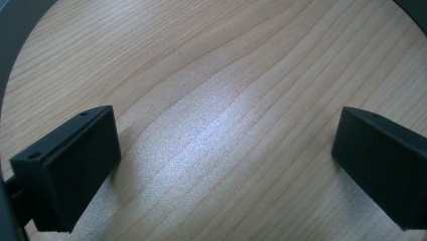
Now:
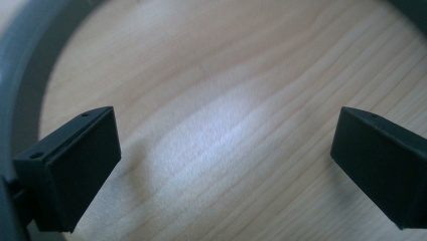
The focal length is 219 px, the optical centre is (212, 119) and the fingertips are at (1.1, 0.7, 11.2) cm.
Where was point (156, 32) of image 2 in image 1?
[128, 20]
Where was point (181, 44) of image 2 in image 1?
[157, 31]
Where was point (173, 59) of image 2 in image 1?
[149, 47]
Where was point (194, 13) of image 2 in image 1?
out of view
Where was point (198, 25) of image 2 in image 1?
[174, 11]
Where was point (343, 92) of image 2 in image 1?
[332, 69]
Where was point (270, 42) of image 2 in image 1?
[251, 24]
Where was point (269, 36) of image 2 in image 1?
[250, 18]
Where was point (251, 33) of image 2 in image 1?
[231, 16]
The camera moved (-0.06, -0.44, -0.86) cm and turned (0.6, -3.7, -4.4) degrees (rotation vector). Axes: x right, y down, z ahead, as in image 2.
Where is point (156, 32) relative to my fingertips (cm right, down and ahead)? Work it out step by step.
Match in image 1: (128, 20)
Lens distortion: small
Corrected for the turn = (128, 20) rotated by (-0.6, 3.7, 4.4) degrees = (152, 19)
Shift in y = 19 - 32 = -13 px
Pixels from centre = 19 - 119 = -100 px
Depth = (focal length * move down - pixels from centre * move ahead) / shift = (219 * (-0.44) - (-100) * (-0.86)) / (-13) = (-96.36 - 86) / (-13) = -182.36 / (-13) = 14.0 cm
Right of the camera = (x - centre x) * depth / focal length = (156 - 212) * 14.0 / 219 = -3.6 cm
Down from the camera = (y - centre y) * depth / focal length = (32 - 119) * 14.0 / 219 = -5.6 cm
Offset = (right, down, depth) - fingertips = (-3.6, -5.6, 14.0) - (1.1, 0.7, 11.2) = (-4.7, -6.3, 2.8) cm
If I closed now, would that point be between the fingertips? no
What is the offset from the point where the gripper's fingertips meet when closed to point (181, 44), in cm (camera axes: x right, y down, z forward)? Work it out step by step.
Match in image 1: (157, 31)
Lens distortion: small
Corrected for the turn = (157, 31) rotated by (-0.6, 3.7, 4.4) degrees = (179, 31)
Shift in y = 31 - 44 = -13 px
Pixels from centre = 31 - 119 = -88 px
Depth = (focal length * move down - pixels from centre * move ahead) / shift = (219 * (-0.44) - (-88) * (-0.86)) / (-13) = (-96.36 - 75.68) / (-13) = -172.04 / (-13) = 13.2 cm
Right of the camera = (x - centre x) * depth / focal length = (181 - 212) * 13.2 / 219 = -1.9 cm
Down from the camera = (y - centre y) * depth / focal length = (44 - 119) * 13.2 / 219 = -4.5 cm
Offset = (right, down, depth) - fingertips = (-1.9, -4.5, 13.2) - (1.1, 0.7, 11.2) = (-3.0, -5.2, 2.0) cm
If I closed now, would that point be between the fingertips? no
